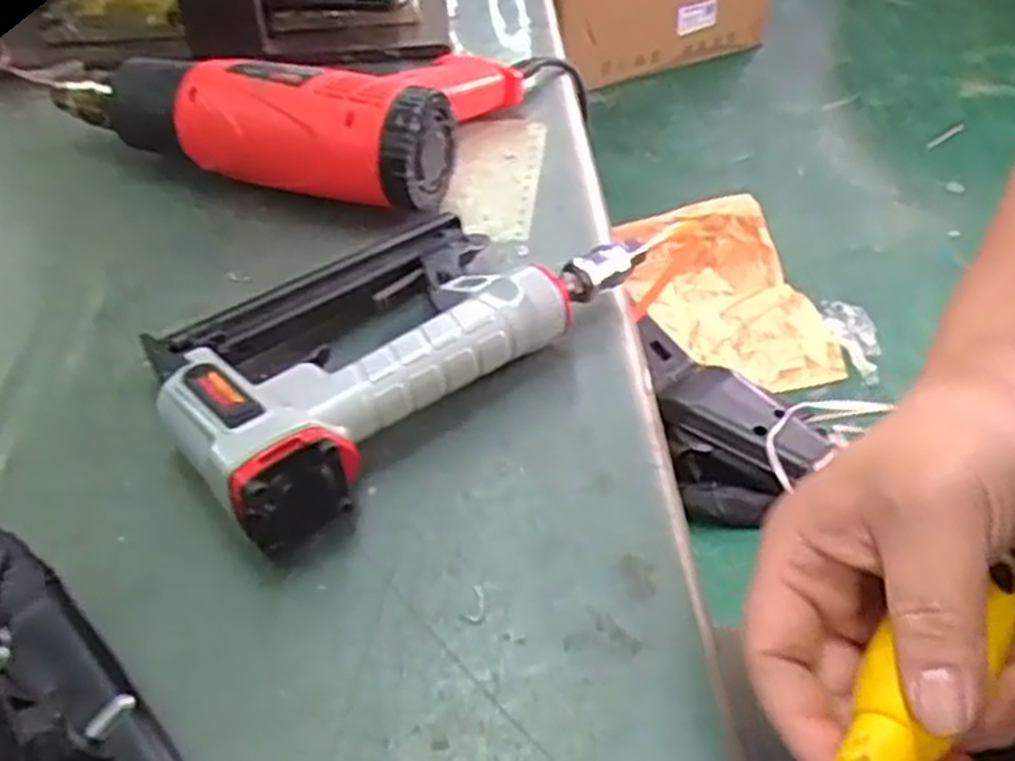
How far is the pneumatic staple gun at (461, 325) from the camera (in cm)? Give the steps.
Edges: (253, 542), (648, 245)
Physical span ≈ 23.6 cm
Span in pixels = sqrt((648 - 253)^2 + (542 - 245)^2) = 494 px
Focal length ≈ 910 px
Distance = focal length * physical span / span in pixels = 910 * 23.6 / 494 = 43.5 cm
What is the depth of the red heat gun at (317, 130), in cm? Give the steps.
Edges: (54, 100), (523, 94)
Physical span ≈ 30.5 cm
Span in pixels = sqrt((523 - 54)^2 + (100 - 94)^2) = 469 px
Distance = focal length * physical span / span in pixels = 910 * 30.5 / 469 = 59.2 cm
